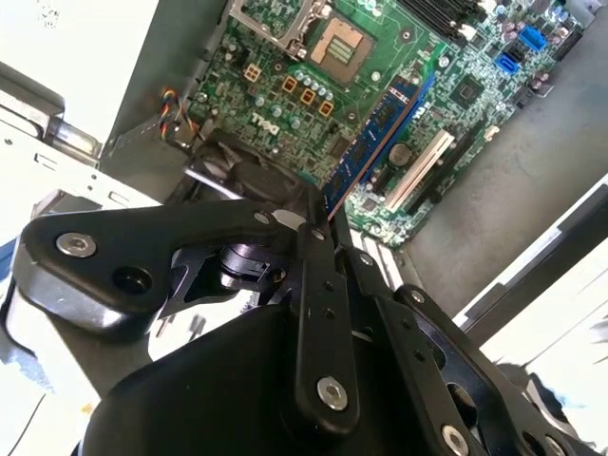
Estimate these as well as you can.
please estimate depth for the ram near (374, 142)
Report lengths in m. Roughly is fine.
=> 0.14 m
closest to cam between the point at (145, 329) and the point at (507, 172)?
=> the point at (145, 329)
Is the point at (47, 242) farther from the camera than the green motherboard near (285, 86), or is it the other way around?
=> the green motherboard near (285, 86)
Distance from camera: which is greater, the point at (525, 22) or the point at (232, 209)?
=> the point at (525, 22)
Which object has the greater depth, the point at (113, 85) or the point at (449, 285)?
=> the point at (449, 285)
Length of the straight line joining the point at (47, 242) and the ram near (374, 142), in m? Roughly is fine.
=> 0.11 m
